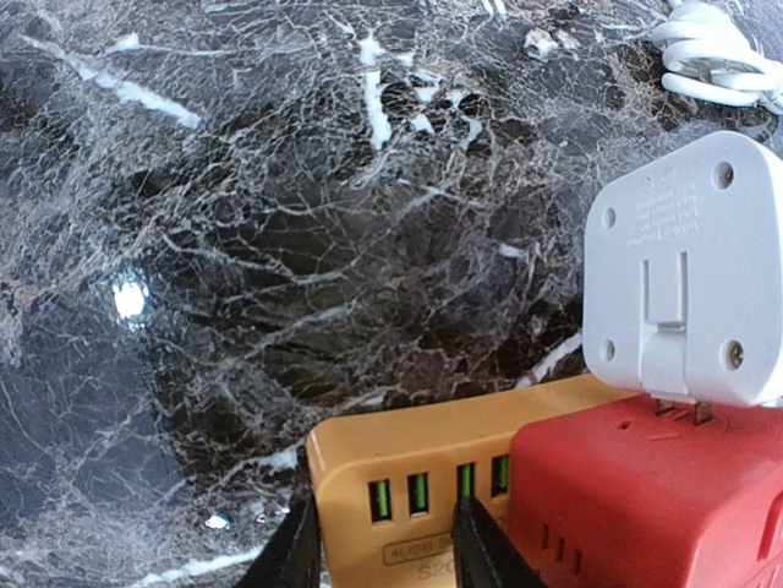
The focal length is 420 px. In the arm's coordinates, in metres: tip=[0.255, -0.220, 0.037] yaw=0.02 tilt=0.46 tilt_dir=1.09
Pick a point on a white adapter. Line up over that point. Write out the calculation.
White adapter: pixel (683, 239)
Spot straight below the gripper: (391, 518)
Offset right in the picture ≈ 0.059 m
Offset up in the picture ≈ 0.065 m
Picture right, in the arm's axes = (cos(yaw), sin(yaw)) = (cos(0.02), sin(0.02)) = (1.000, 0.020)
Picture up, in the arm's axes = (-sin(yaw), cos(yaw)) = (-0.020, 1.000)
Move = offset right × picture right + offset up × picture up = 0.059 × (1.000, 0.020) + 0.065 × (-0.020, 1.000) = (0.058, 0.066) m
New position = tip + move = (0.255, -0.220) + (0.058, 0.066) = (0.313, -0.154) m
Length of the move = √(0.058² + 0.066²) = 0.088 m
Lined up before moving (within 0.02 m)? 0.088 ≥ 0.02, so no
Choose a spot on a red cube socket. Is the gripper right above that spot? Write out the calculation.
Red cube socket: pixel (631, 496)
Spot straight below the gripper: (391, 518)
Offset right in the picture ≈ 0.030 m
Offset up in the picture ≈ 0.021 m
Picture right, in the arm's axes = (cos(yaw), sin(yaw)) = (cos(0.02), sin(0.02)) = (1.000, 0.020)
Picture up, in the arm's axes = (-sin(yaw), cos(yaw)) = (-0.020, 1.000)
Move = offset right × picture right + offset up × picture up = 0.030 × (1.000, 0.020) + 0.021 × (-0.020, 1.000) = (0.030, 0.022) m
New position = tip + move = (0.255, -0.220) + (0.030, 0.022) = (0.285, -0.198) m
Length of the move = √(0.030² + 0.022²) = 0.037 m
Lined up (within 0.02 m)? 0.037 ≥ 0.02, so no
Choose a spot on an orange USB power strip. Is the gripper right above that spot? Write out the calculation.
Orange USB power strip: pixel (393, 472)
Spot straight below the gripper: (391, 518)
Offset right in the picture ≈ 0.000 m
Offset up in the picture ≈ 0.014 m
Picture right, in the arm's axes = (cos(yaw), sin(yaw)) = (cos(0.02), sin(0.02)) = (1.000, 0.020)
Picture up, in the arm's axes = (-sin(yaw), cos(yaw)) = (-0.020, 1.000)
Move = offset right × picture right + offset up × picture up = 0.000 × (1.000, 0.020) + 0.014 × (-0.020, 1.000) = (0.000, 0.014) m
New position = tip + move = (0.255, -0.220) + (0.000, 0.014) = (0.255, -0.206) m
Length of the move = √(0.000² + 0.014²) = 0.014 m
Lined up (within 0.02 m)? 0.014 < 0.02, so yes
